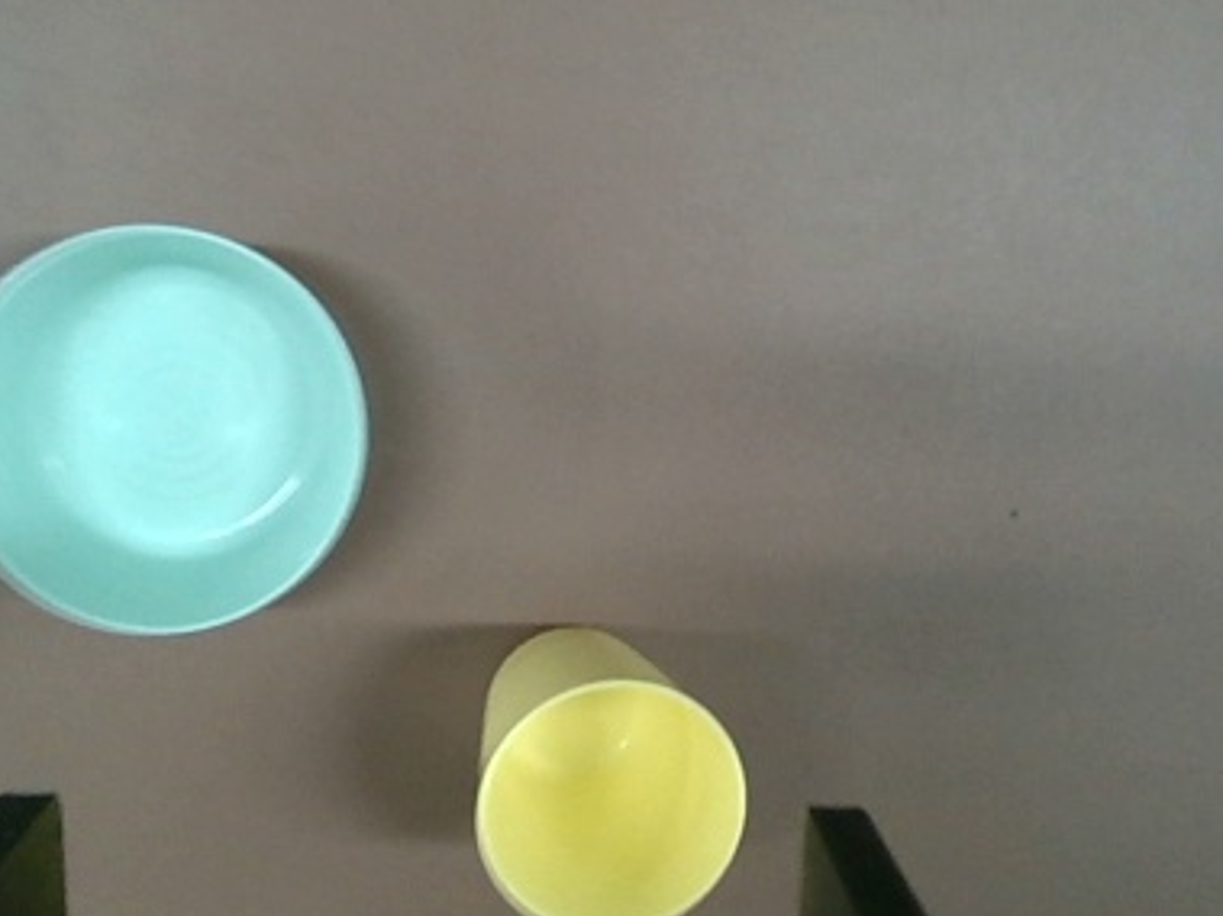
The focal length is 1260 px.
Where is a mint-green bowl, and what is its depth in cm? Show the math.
Location: (150, 427)
Edge pixels: (151, 227), (151, 633)
Span in pixels = 633 − 227 = 406 px
Physical span ≈ 12.0 cm
Distance = focal length × physical span ÷ span in pixels = 1260 × 12.0 ÷ 406 = 37.2 cm
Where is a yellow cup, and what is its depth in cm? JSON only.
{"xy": [608, 791], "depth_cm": 41.7}
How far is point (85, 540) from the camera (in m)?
0.394
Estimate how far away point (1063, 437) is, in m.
0.435
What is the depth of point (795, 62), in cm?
40.9
